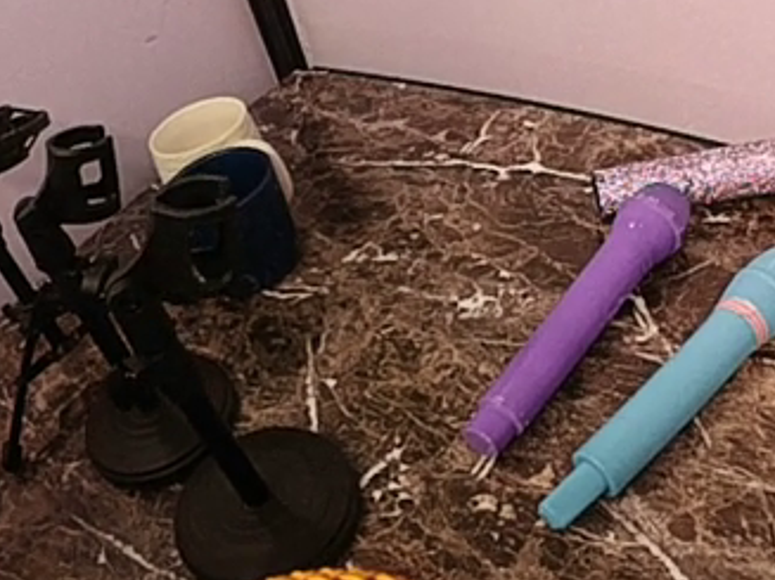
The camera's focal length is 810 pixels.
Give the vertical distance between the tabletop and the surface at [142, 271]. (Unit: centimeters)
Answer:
19.0 cm
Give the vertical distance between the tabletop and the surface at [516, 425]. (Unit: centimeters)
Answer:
1.9 cm
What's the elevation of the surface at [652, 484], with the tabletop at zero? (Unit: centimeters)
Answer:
0.0 cm
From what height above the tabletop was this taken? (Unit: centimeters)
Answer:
38.4 cm
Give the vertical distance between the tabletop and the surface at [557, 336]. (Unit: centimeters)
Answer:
3.1 cm
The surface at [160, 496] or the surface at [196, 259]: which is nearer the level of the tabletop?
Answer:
the surface at [160, 496]
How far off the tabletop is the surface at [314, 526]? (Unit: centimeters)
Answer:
1.6 cm
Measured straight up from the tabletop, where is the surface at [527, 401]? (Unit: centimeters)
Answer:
2.4 cm
